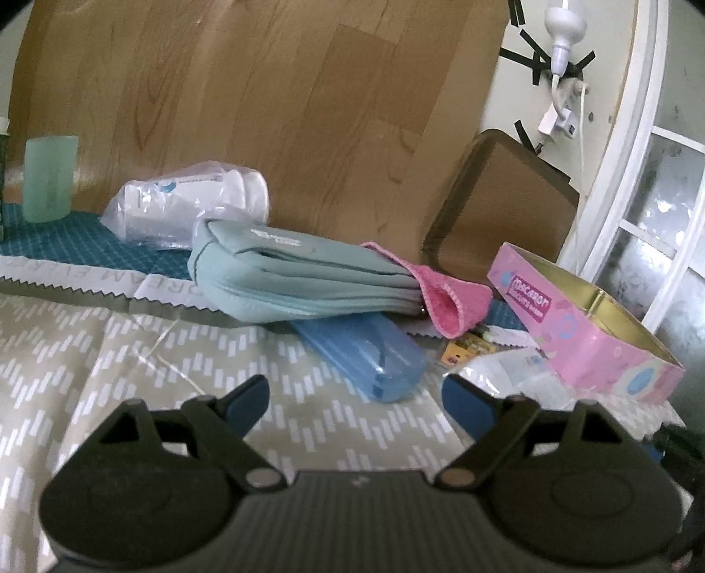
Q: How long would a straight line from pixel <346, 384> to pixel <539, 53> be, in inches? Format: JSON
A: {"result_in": 25.5}
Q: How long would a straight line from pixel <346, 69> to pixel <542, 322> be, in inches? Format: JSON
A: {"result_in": 16.4}
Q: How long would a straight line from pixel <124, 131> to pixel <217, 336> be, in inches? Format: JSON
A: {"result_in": 13.9}
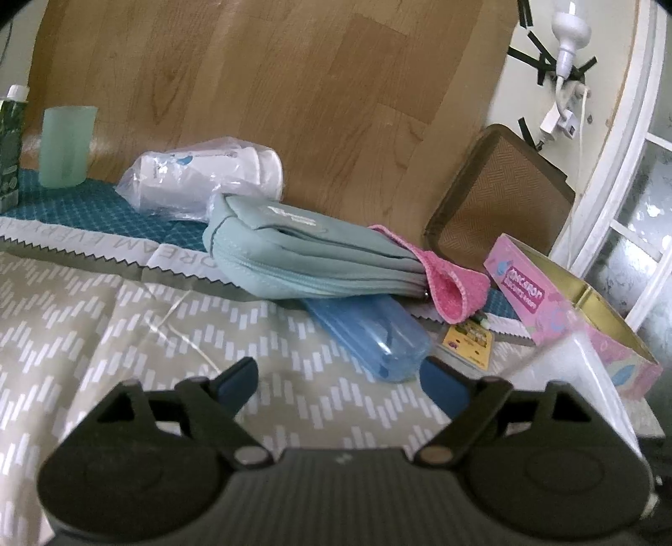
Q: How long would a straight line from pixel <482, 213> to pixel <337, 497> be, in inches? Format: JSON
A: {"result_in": 22.1}
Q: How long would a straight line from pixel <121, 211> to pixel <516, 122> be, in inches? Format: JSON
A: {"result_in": 24.3}
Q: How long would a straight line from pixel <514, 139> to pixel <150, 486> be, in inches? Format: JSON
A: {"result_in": 24.1}
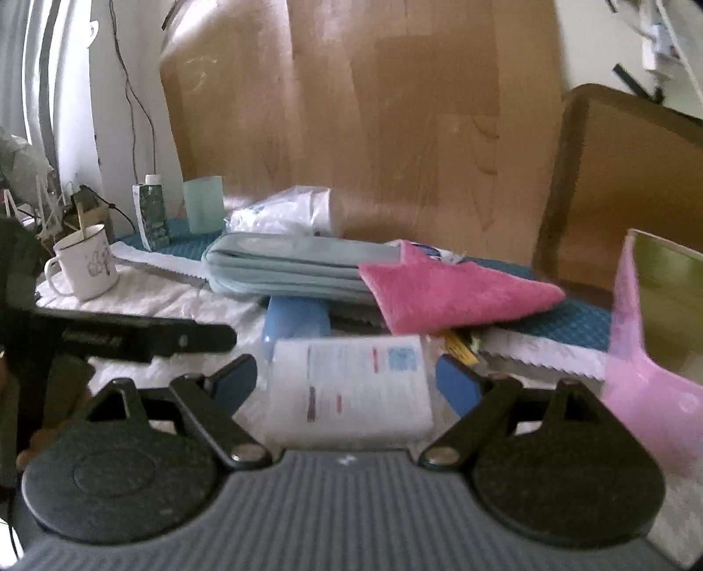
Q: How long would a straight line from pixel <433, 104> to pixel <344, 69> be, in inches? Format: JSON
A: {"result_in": 5.7}
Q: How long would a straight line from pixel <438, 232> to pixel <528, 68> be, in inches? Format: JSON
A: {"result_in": 10.9}
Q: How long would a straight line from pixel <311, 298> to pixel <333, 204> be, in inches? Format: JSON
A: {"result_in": 7.7}
